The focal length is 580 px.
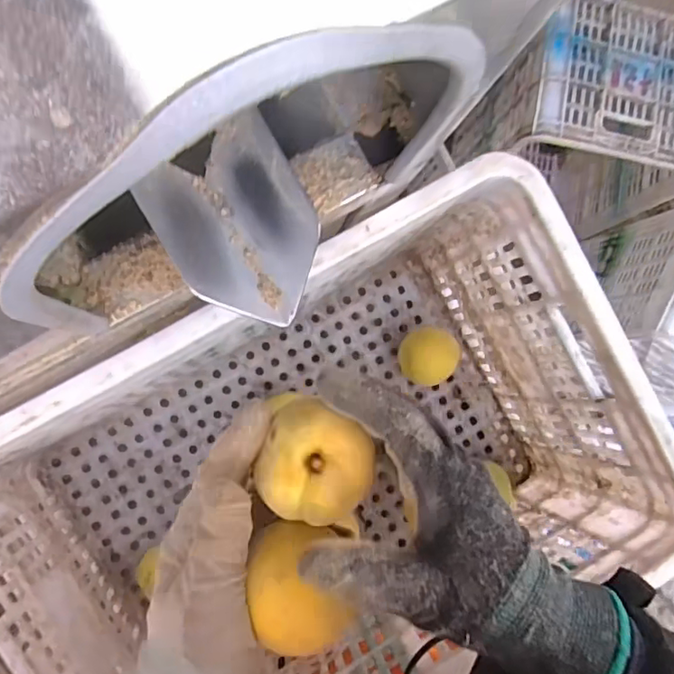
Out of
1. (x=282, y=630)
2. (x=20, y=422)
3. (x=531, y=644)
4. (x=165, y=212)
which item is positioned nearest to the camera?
(x=531, y=644)

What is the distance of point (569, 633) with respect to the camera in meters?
0.25

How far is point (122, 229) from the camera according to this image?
358 millimetres

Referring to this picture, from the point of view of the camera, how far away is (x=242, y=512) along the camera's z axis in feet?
0.91

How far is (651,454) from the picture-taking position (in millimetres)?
468

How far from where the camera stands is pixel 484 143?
1.25 metres

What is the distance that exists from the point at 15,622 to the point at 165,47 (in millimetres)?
472

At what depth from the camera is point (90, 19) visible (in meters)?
0.13

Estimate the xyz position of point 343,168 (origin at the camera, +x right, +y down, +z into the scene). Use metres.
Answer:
(0.004, -0.102, 0.363)

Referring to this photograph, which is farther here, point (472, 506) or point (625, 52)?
point (625, 52)

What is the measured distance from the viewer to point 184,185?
33.6 cm

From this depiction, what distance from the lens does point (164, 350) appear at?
1.320ft

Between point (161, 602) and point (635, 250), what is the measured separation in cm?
125.2

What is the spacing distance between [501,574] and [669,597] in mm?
1752

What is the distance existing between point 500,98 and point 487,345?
2.504 ft

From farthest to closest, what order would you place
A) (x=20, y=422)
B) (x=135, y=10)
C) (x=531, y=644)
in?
(x=20, y=422) > (x=531, y=644) > (x=135, y=10)

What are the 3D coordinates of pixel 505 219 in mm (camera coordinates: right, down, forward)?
(142, -99, 496)

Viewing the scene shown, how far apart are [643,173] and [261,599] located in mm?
1276

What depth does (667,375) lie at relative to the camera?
1.22 metres

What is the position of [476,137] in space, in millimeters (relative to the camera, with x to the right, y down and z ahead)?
(309, -437, 1311)

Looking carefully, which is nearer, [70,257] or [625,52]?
[70,257]

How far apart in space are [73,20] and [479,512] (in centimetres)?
22.7

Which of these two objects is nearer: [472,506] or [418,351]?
[472,506]
